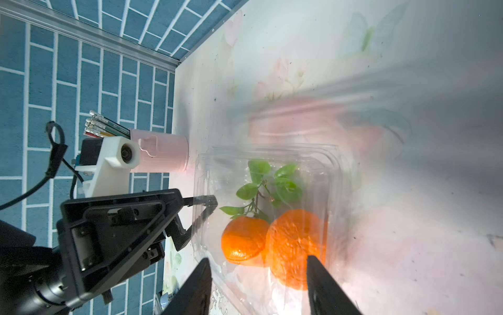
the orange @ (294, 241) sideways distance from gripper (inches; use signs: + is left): -1
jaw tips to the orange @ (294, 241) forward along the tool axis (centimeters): 3
